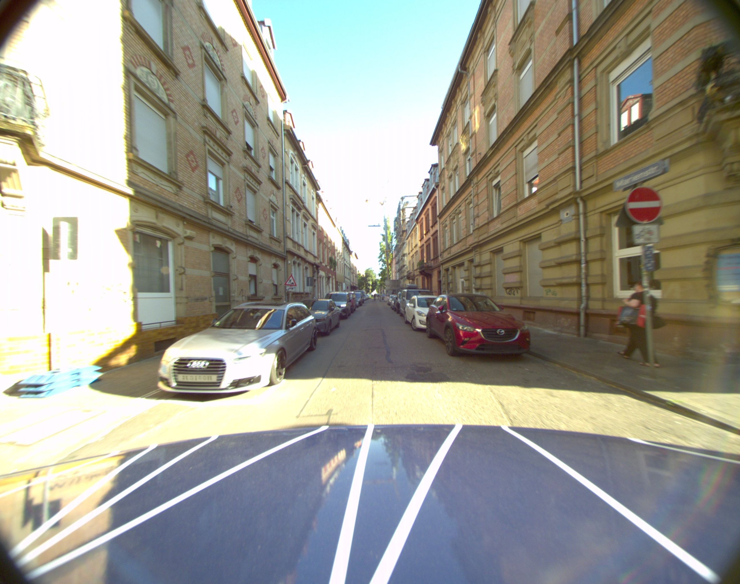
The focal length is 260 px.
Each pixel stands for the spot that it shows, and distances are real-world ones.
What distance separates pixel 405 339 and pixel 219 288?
286 inches

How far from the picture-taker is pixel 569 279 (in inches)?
316

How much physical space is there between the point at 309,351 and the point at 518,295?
8.99 m

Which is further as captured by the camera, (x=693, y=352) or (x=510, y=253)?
(x=510, y=253)

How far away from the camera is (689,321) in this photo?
16.6 feet

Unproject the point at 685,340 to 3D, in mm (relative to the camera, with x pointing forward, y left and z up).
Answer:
(5124, -6196, -888)

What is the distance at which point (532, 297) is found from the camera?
10.5 m

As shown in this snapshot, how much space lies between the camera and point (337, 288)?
39.6 metres

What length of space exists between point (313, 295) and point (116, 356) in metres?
18.4

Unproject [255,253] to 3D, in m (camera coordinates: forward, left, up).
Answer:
(12.43, 5.54, 2.00)

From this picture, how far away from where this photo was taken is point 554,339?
7.78m

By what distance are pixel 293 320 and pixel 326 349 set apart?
216cm

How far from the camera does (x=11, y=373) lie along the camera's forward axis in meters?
4.22

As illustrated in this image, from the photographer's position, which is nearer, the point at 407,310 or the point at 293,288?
the point at 407,310

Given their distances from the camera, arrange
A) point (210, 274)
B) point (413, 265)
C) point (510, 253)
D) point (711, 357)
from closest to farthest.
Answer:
point (711, 357) → point (210, 274) → point (510, 253) → point (413, 265)

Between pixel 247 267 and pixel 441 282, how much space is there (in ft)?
59.3

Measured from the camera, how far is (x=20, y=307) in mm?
4355

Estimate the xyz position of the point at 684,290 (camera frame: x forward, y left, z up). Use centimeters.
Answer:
(522, -629, 9)

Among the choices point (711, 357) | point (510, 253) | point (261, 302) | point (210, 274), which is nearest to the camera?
point (711, 357)

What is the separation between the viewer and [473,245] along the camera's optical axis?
1506cm

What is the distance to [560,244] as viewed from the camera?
324 inches

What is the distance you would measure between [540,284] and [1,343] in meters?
13.5
